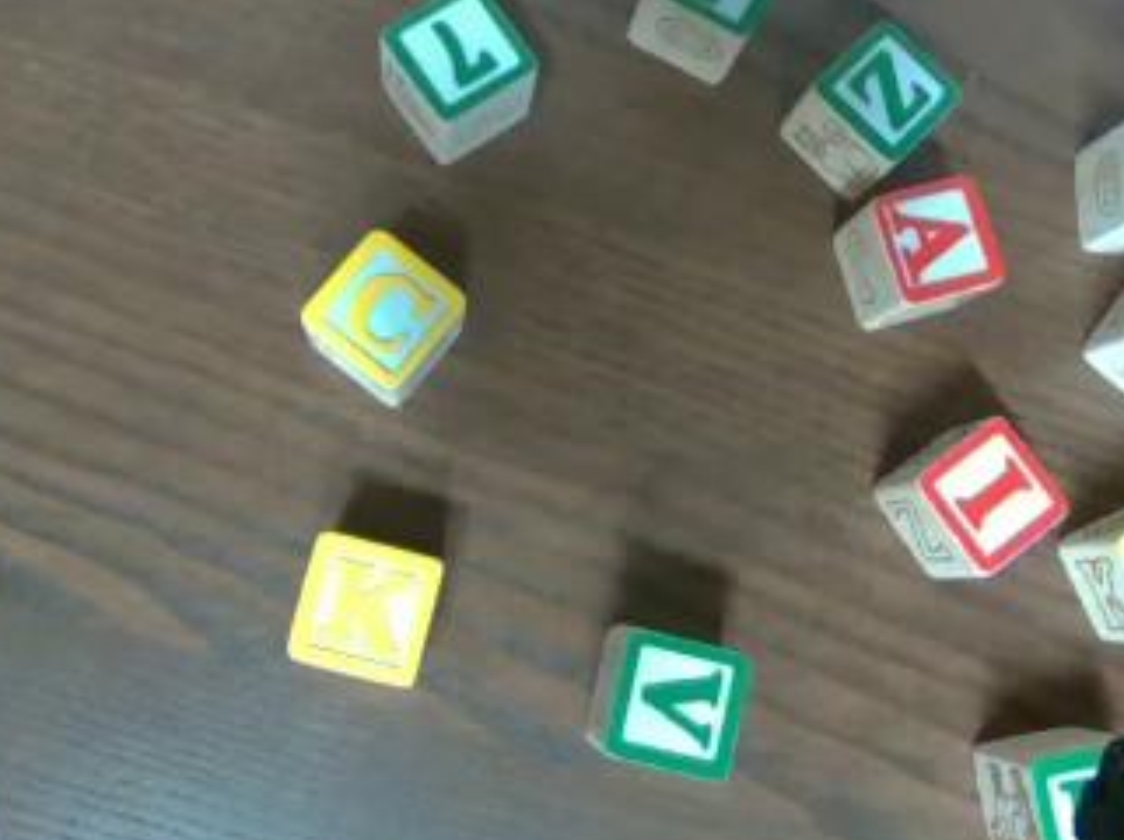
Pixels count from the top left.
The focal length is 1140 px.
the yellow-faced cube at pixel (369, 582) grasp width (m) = 0.03
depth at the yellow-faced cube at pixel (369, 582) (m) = 0.26
